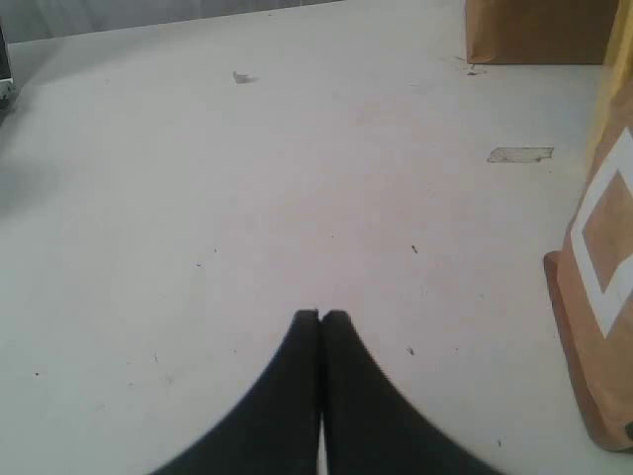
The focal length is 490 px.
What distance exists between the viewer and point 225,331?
280mm

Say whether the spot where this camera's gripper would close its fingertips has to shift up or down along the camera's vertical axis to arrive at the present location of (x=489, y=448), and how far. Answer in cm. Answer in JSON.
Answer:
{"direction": "down", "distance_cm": 7.3}

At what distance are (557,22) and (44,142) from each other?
1.629ft

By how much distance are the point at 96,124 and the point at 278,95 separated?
17.9cm

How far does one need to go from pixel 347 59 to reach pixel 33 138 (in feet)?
1.08

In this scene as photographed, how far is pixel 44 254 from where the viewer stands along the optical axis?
339 mm

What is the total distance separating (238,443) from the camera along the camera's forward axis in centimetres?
6.6

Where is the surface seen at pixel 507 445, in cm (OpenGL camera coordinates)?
(8.7, -10.4, -22.2)

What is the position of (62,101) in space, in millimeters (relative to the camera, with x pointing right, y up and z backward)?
(-266, 120, -519)

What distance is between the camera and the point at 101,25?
680mm

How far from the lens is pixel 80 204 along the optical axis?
38.0 centimetres

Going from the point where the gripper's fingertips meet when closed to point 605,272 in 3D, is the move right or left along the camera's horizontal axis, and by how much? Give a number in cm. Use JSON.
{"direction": "right", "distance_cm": 12.8}

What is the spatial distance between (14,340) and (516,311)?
0.29m

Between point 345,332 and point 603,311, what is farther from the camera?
point 603,311

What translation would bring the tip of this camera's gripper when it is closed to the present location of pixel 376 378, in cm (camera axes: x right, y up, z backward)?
(0.9, 0.3, 3.4)

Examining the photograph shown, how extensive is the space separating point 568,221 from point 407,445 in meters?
0.31

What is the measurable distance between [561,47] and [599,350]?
0.37 m

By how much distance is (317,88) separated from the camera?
1.645 ft

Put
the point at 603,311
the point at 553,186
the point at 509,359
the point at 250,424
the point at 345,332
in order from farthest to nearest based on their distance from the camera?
the point at 553,186 > the point at 509,359 > the point at 603,311 > the point at 345,332 > the point at 250,424

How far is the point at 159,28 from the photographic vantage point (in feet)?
2.20

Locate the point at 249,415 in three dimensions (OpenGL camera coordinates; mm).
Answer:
(-10, -30, -74)

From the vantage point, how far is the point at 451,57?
0.53 metres

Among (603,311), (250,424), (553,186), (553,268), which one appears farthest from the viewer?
(553,186)

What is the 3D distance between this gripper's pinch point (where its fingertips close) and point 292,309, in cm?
17.1

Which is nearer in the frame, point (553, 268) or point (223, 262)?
point (553, 268)

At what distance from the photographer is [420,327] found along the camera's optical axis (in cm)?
27.3
